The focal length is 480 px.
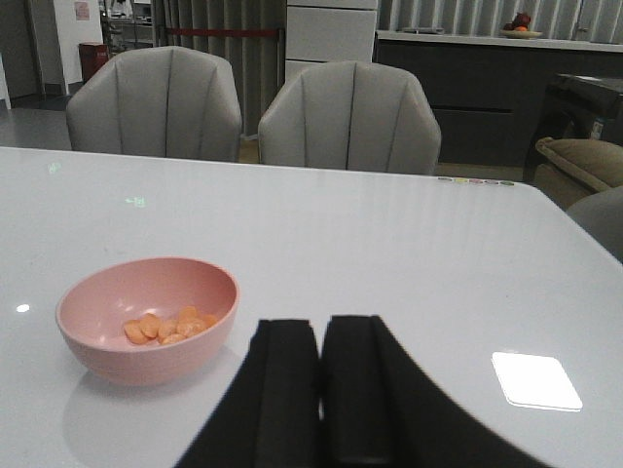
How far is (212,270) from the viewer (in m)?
0.429

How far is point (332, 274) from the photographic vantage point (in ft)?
1.787

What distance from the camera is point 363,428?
83 millimetres

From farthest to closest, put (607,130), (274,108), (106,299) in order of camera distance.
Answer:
(607,130)
(274,108)
(106,299)

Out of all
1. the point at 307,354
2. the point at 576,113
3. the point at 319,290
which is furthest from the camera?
the point at 576,113

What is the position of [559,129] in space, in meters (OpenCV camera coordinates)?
(0.963, -0.359, 1.860)

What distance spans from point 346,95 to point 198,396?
1.086 meters

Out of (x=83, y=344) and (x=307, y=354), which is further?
(x=83, y=344)

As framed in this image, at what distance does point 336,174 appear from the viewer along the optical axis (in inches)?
35.01

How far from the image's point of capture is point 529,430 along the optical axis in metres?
0.349

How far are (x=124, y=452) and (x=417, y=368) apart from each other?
28.9cm

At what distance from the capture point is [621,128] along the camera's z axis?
152.5 centimetres

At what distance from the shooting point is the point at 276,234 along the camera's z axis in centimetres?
63.7

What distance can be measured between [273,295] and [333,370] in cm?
40.5

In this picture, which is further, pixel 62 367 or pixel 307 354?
pixel 62 367

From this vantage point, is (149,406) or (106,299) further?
(106,299)

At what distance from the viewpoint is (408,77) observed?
128.1cm

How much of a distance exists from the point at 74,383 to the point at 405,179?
2.131 ft

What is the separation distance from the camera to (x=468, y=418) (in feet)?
0.255

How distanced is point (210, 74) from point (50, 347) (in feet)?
3.489

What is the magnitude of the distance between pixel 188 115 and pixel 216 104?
112mm

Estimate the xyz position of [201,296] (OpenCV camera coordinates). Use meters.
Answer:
(-0.098, 0.067, 0.437)

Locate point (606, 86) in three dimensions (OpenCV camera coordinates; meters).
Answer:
(1.030, -0.470, 1.670)
